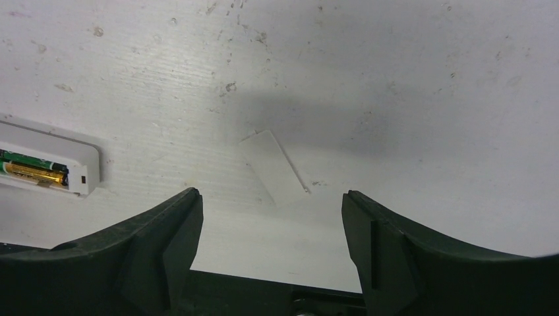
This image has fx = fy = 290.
Q1. From the camera, how far is the spot at <520, 180>? Use meters. Digits only.
A1. 0.203

Q2. From this vantage point, how far off is the spot at <459, 69>? Use meters. Digits only.
A2. 0.164

Q3. Estimate how far from the lens the spot at <216, 120> is. Use meters. Digits only.
A3. 0.184

Q4. The spot at <443, 19> — depth? Use meters. Digits only.
A4. 0.151

Q5. Figure out whether the spot at <374, 141> or the spot at <206, 59> is nearer the camera.
A5. spot at <206, 59>

Q6. Depth of the spot at <106, 266> from the viewer? Use meters. Digits only.
A6. 0.067

